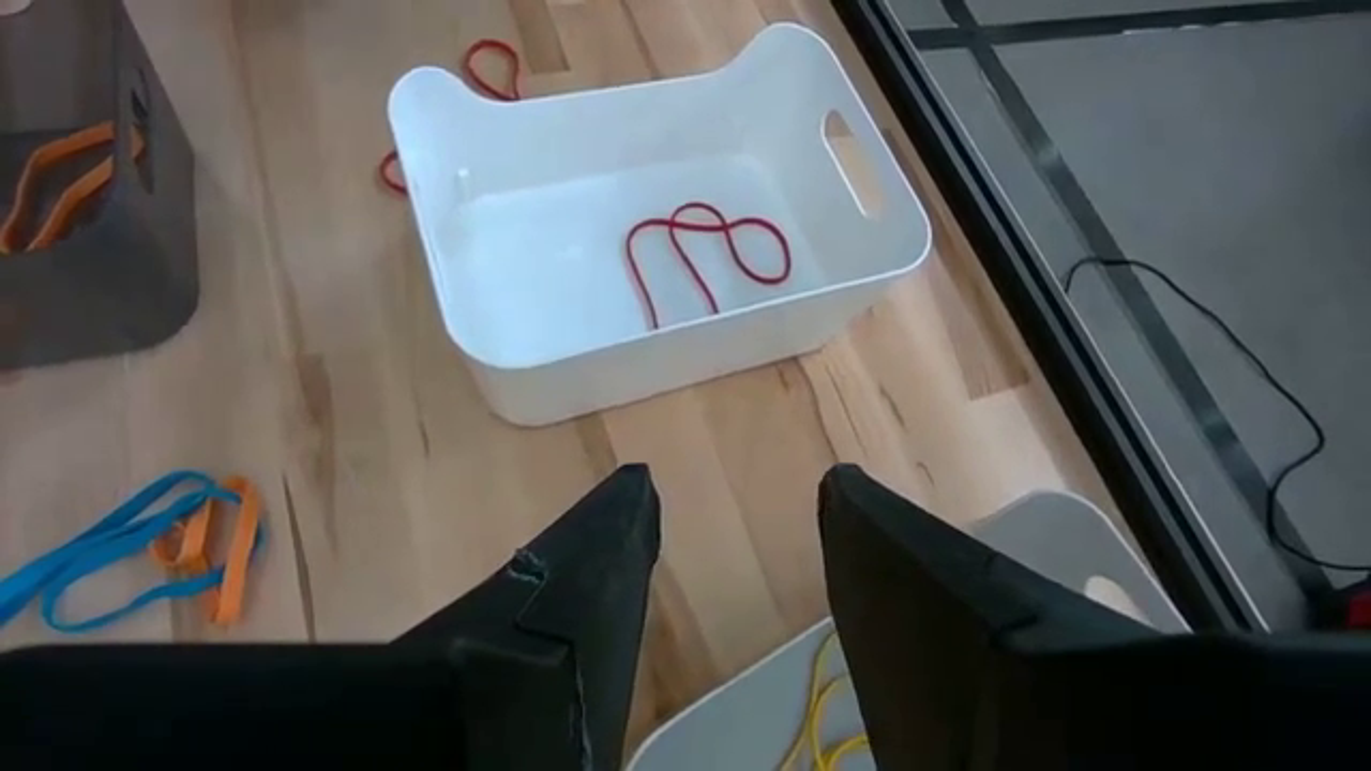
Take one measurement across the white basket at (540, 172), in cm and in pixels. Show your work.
Actual size ≈ 20.8 cm
Opposite edges: (428, 260), (880, 141)
Apparent size = √((880 − 428)² + (260 − 141)²) = 467 px
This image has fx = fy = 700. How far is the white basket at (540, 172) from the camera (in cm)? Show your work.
Distance from the camera = focal length × actual size ÷ apparent size = 700 × 20.8 ÷ 467 = 31.2 cm
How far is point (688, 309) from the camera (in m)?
0.340
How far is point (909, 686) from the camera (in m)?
0.076
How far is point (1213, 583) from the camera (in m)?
0.317
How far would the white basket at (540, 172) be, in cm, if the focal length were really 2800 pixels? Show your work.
Distance from the camera = focal length × actual size ÷ apparent size = 2800 × 20.8 ÷ 467 = 124.7 cm
